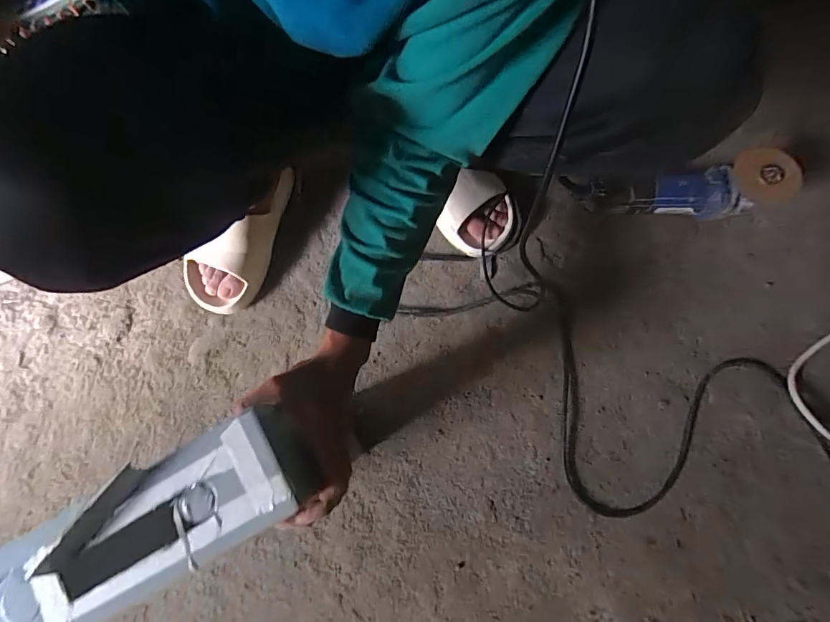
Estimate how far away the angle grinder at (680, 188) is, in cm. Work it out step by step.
Edge pixels: (583, 206), (803, 173)
True size ≈ 33.9 cm
Size in the image = √((803 - 583)² + (206 - 173)²) = 222 px
Focal length ≈ 420 px
Distance from the camera = focal length × true size / size in the image = 420 × 33.9 / 222 = 64.1 cm
